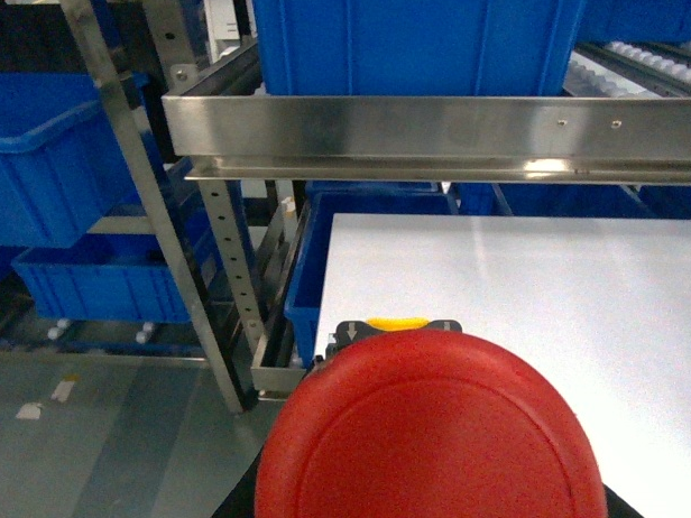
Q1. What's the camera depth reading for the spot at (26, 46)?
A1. roughly 33.6 inches

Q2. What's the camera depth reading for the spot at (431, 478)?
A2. roughly 2.7 inches

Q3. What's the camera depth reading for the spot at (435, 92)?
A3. roughly 19.6 inches

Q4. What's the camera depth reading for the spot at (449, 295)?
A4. roughly 20.5 inches

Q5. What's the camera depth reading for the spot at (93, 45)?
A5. roughly 22.8 inches

